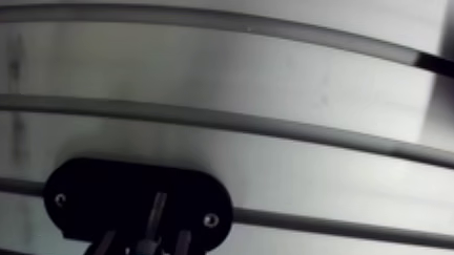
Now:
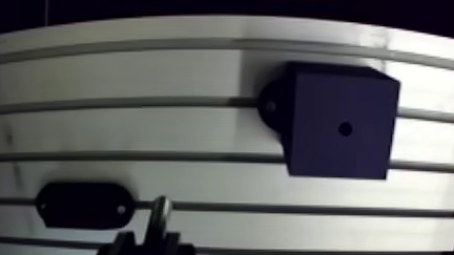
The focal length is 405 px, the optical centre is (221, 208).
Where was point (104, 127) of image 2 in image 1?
[203, 64]
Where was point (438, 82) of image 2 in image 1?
out of view
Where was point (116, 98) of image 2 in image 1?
[231, 18]
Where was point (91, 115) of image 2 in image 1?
[182, 40]
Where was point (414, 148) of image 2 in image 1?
out of view
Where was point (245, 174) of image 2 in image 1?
[419, 182]
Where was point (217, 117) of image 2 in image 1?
[400, 80]
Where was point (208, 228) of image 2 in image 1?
out of view
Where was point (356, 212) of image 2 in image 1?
out of view
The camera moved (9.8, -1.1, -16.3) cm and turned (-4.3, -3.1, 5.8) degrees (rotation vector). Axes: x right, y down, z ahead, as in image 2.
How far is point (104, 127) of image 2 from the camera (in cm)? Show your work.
Same point in image 1: (203, 64)
Lens distortion: too large to triangulate
Estimated depth ≈ 34.6 cm
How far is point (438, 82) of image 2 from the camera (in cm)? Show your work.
Same point in image 1: out of view, so can't triangulate
Estimated depth ≈ 30.8 cm
